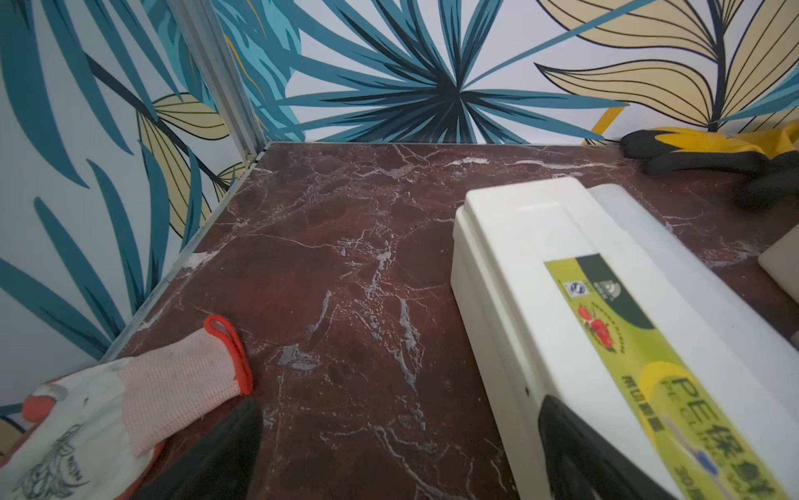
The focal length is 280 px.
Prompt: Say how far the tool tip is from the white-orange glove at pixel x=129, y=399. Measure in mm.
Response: 200 mm

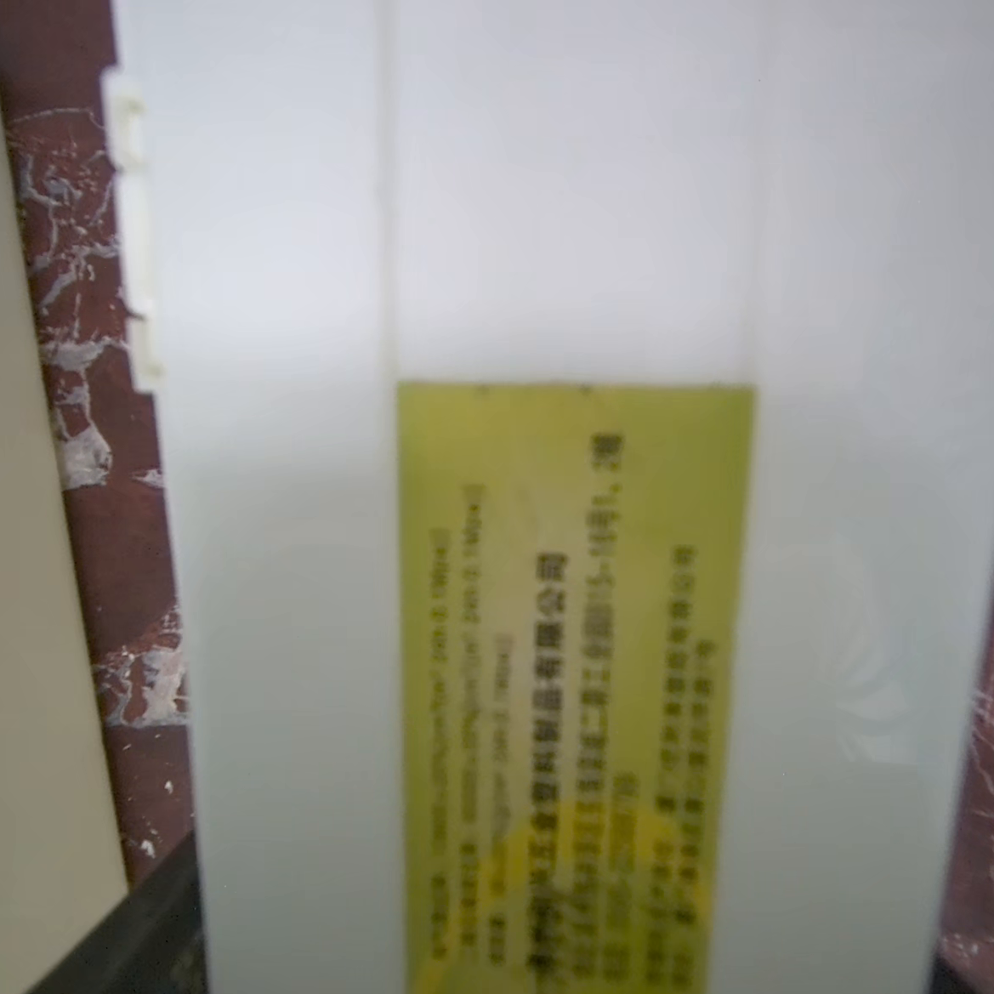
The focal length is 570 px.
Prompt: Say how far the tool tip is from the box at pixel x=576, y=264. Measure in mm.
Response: 84 mm

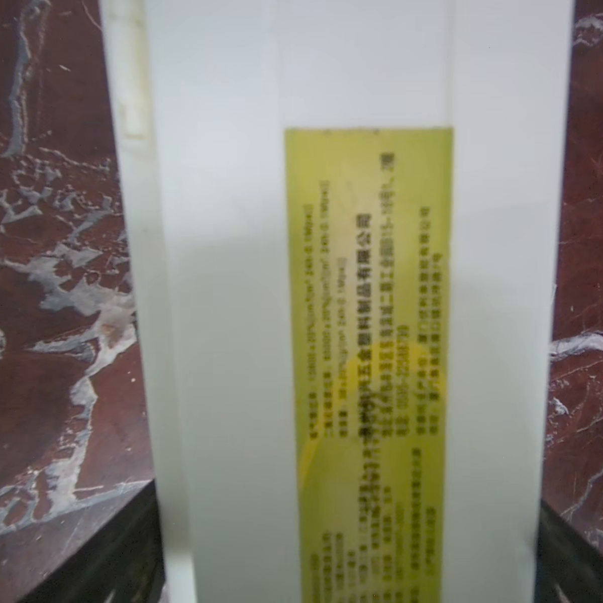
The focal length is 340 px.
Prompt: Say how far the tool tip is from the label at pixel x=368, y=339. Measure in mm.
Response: 53 mm

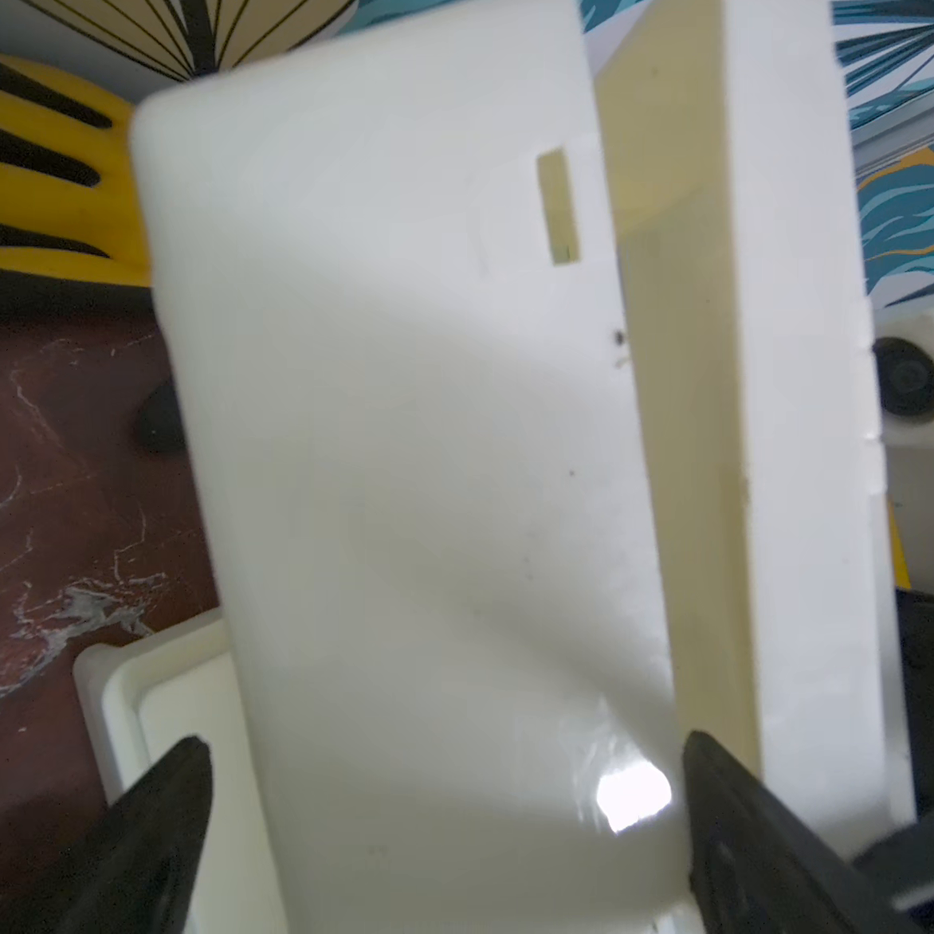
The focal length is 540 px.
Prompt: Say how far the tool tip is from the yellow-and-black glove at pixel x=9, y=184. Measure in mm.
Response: 220 mm

